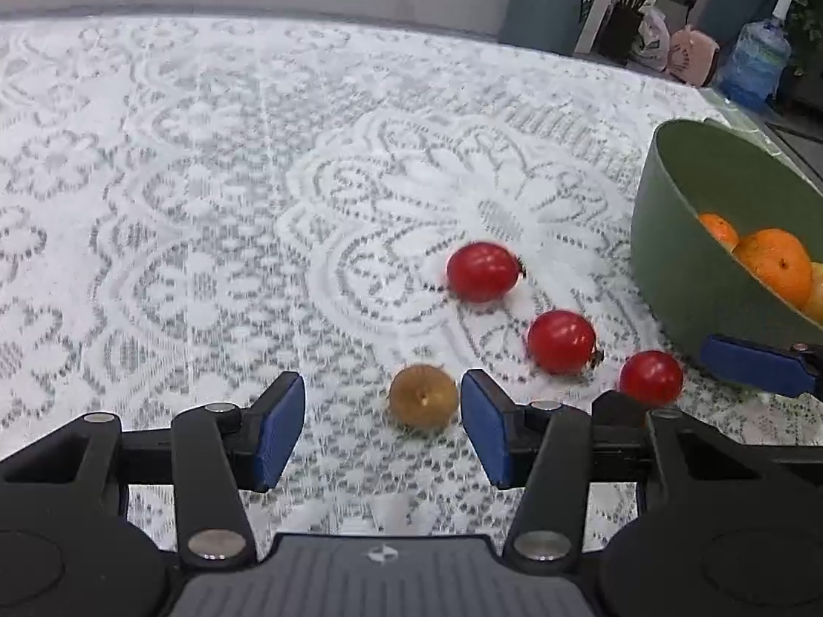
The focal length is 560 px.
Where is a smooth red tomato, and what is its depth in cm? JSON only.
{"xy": [483, 269], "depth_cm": 26.7}
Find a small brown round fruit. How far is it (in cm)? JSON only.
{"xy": [422, 397], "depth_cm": 20.8}
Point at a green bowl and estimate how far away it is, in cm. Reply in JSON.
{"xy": [703, 165], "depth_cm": 34.7}
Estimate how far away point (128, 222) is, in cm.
26.8
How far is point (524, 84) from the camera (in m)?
0.505
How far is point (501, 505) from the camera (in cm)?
20.1
